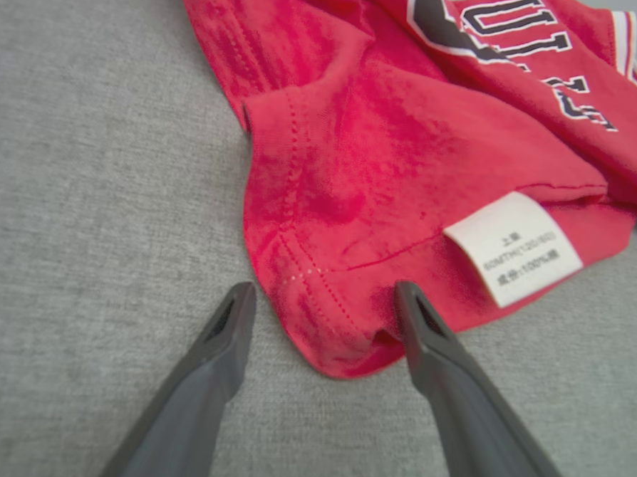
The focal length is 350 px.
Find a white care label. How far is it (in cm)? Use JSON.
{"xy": [512, 239], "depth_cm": 9.8}
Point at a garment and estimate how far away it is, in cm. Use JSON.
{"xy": [427, 104], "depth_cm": 13.5}
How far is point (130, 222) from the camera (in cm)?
9.7
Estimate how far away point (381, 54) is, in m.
0.160
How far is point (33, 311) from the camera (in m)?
0.079
